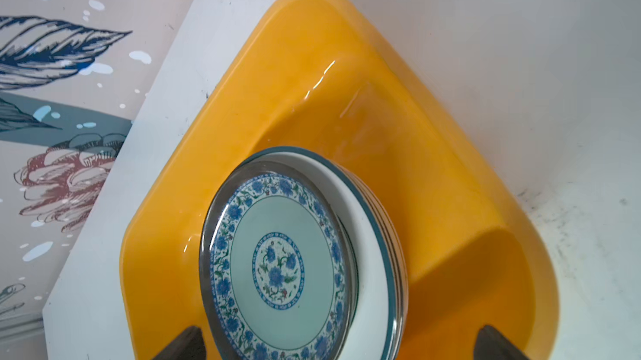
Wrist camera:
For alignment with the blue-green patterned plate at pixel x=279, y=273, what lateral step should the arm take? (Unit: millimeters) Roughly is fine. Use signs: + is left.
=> 47
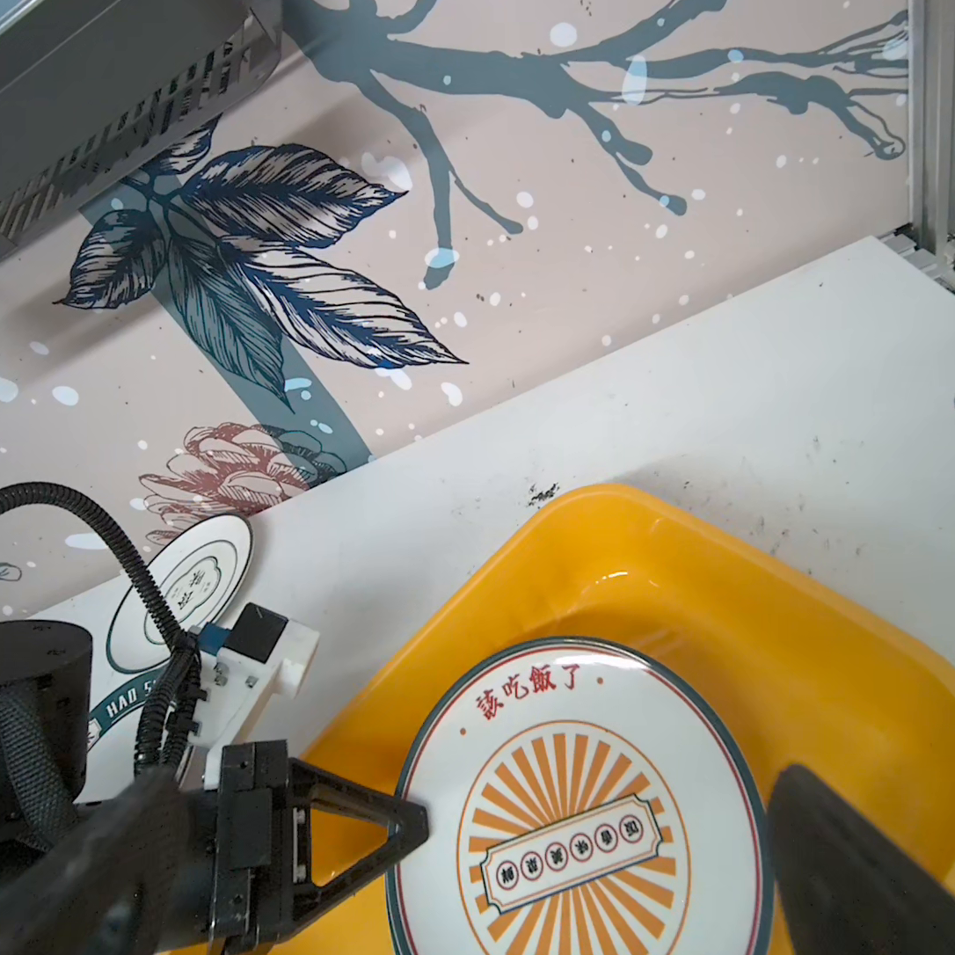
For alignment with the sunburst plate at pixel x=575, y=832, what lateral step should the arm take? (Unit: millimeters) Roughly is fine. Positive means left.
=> -48
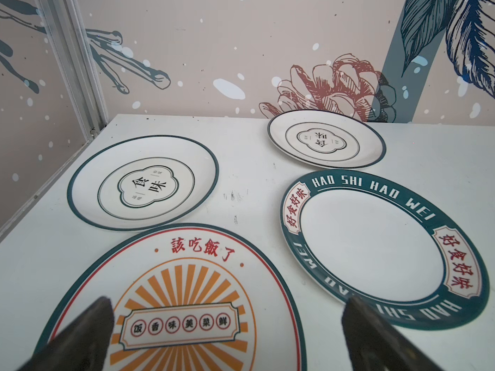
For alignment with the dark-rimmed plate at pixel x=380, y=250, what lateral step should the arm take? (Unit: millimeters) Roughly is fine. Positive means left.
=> -153
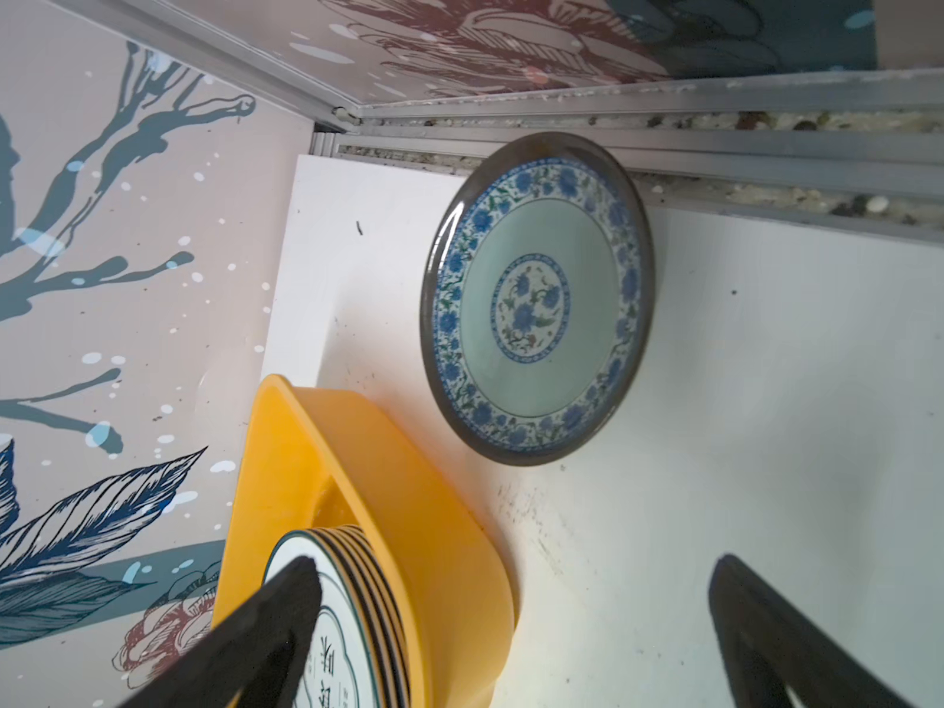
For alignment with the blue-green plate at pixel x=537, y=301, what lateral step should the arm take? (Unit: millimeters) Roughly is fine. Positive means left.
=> -10
